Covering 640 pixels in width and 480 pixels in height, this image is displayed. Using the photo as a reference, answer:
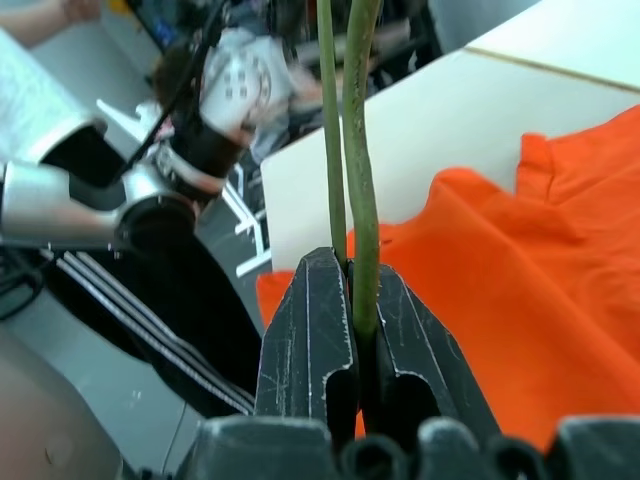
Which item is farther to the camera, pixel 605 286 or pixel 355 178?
pixel 605 286

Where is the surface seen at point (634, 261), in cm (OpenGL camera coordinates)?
(19.1, -1.3, -23.3)

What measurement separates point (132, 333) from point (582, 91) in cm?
78.4

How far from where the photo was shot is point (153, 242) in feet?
1.093

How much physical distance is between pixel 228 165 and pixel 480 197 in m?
0.208

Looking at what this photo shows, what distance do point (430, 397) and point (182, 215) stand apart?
11.98 inches

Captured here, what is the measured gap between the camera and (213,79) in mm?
287

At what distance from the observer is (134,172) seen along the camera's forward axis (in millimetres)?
325

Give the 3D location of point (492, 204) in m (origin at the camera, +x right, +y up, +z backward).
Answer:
(0.139, 0.027, -0.307)

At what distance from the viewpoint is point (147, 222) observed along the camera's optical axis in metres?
0.318

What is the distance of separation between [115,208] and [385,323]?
0.307m

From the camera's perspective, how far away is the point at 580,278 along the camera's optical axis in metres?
0.236

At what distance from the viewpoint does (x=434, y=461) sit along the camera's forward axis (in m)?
0.048

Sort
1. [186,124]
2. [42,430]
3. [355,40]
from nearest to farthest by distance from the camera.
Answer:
[355,40]
[42,430]
[186,124]

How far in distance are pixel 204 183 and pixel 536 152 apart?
0.934ft

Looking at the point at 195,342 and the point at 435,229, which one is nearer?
the point at 435,229

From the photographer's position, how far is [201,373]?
2.696ft

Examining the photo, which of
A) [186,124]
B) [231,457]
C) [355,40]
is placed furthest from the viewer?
[186,124]

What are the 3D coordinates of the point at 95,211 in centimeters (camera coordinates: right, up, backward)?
(-17.7, 2.2, -31.5)

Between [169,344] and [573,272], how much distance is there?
729 millimetres

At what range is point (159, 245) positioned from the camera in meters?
0.339

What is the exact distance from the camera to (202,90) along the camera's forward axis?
0.294 meters

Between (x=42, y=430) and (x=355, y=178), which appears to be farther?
(x=42, y=430)
